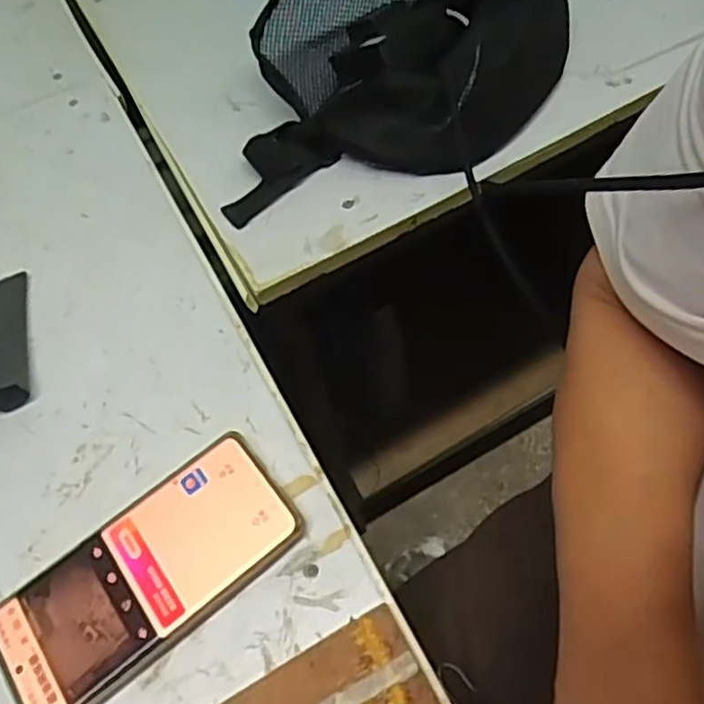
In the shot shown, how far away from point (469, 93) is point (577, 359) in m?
0.244

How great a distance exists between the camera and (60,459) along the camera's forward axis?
444 mm

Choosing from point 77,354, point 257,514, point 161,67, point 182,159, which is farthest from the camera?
point 161,67

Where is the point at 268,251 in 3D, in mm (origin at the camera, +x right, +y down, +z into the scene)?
(-59, -71, 500)

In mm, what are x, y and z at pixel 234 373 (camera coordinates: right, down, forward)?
(-75, 13, 459)

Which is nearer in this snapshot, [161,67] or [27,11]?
[161,67]

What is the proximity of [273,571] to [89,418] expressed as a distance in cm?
15.5

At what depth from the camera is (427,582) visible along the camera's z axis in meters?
0.475

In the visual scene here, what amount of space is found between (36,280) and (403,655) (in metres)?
0.357

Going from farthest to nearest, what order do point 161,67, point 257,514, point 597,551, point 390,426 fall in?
point 390,426, point 161,67, point 257,514, point 597,551

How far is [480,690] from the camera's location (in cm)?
41.1

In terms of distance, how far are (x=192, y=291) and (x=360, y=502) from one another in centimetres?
60.8

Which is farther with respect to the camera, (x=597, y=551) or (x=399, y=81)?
(x=399, y=81)

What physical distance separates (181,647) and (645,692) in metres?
0.238

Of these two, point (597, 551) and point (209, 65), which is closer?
point (597, 551)

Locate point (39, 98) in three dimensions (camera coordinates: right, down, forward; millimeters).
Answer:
(-276, -224, 615)

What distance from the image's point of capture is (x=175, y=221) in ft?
1.740

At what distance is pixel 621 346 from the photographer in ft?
1.003

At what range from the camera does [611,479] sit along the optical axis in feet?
0.920

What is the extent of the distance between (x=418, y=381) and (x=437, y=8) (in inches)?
20.58

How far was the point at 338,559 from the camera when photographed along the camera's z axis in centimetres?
39.6

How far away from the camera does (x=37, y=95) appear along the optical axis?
0.618 metres

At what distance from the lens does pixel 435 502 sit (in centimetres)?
115.2
